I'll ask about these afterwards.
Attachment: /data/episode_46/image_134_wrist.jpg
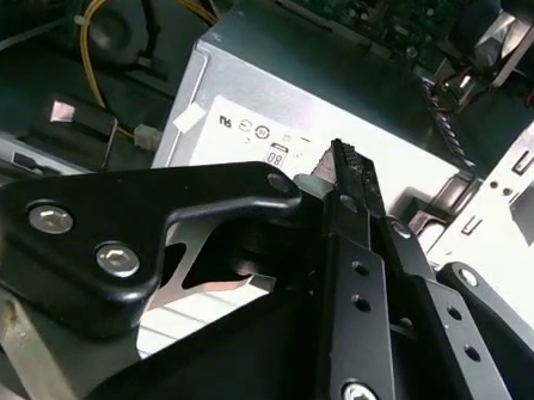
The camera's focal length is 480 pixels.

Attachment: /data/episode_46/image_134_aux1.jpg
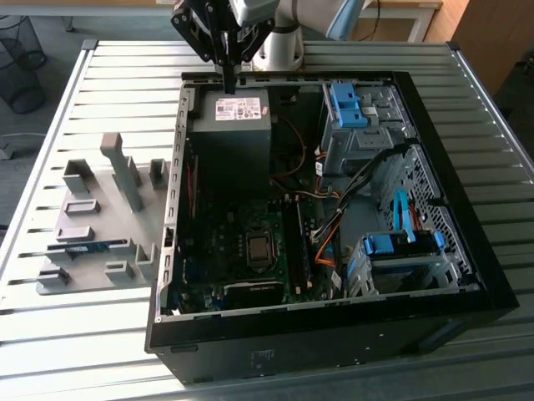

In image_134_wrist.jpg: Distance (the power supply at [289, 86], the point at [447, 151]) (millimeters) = 84
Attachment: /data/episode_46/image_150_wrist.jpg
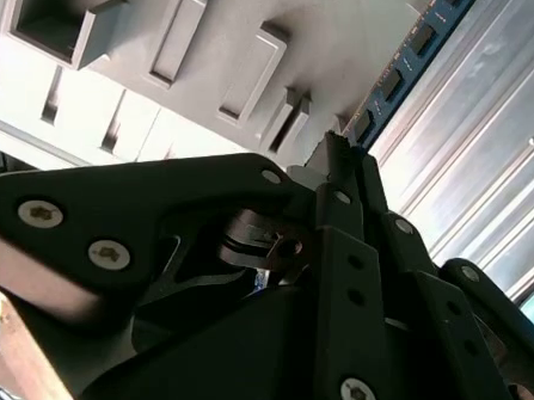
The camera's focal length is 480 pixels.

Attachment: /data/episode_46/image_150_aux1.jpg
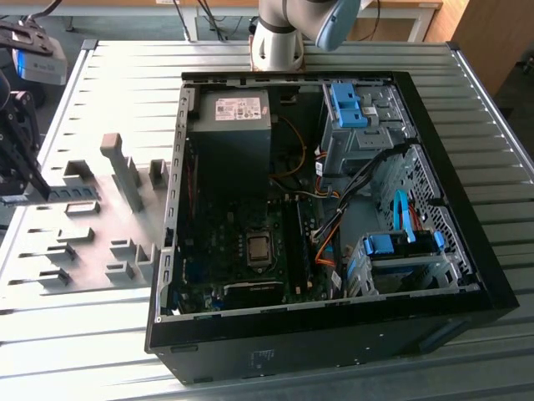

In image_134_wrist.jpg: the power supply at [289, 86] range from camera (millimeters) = 204
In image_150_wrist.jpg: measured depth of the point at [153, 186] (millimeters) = 96
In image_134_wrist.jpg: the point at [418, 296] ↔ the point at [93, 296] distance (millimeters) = 61
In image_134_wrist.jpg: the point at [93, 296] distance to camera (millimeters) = 71
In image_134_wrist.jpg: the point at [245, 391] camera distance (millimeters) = 68
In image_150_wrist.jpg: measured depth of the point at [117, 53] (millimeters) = 281
